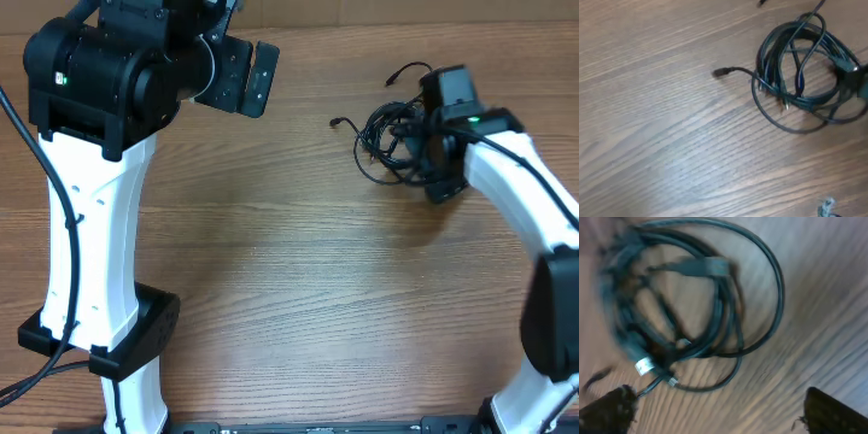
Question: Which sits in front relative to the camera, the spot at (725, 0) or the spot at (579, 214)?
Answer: The spot at (579, 214)

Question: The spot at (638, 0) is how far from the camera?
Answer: 543 mm

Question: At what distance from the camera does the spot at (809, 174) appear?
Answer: 517 mm

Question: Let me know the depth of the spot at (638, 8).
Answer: 540 mm

